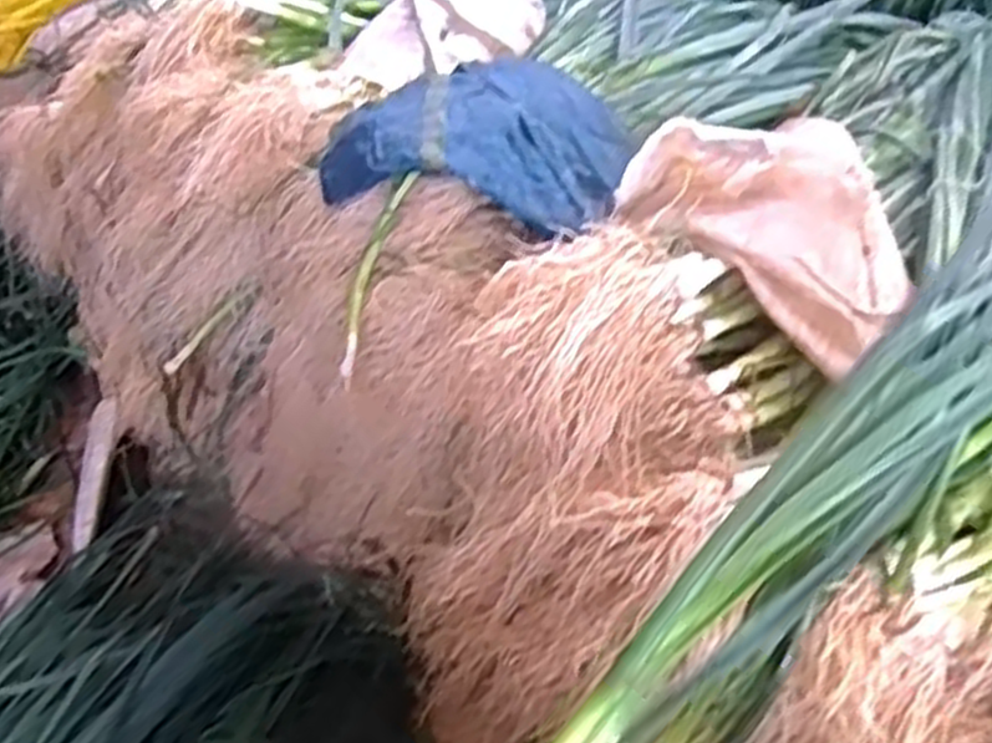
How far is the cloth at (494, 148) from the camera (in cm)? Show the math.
Edge pixels: (335, 126), (625, 168)
Physical span ≈ 24.0 cm
Span in the image = √((625 - 335)² + (168 - 126)²) = 293 px
Focal length ≈ 960 px
Distance = focal length · physical span / span in the image = 960 · 24.0 / 293 = 78.6 cm
